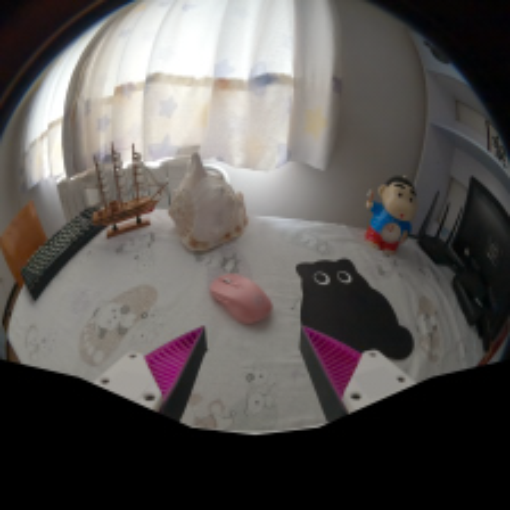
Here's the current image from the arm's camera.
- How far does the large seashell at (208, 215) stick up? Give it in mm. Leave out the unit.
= 151
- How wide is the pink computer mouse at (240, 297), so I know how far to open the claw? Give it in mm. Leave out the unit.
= 57
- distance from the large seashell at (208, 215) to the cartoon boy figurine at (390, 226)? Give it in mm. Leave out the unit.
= 476
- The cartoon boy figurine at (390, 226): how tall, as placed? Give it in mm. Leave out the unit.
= 207
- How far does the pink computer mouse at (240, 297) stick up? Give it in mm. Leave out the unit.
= 36
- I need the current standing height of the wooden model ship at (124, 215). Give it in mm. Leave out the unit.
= 166
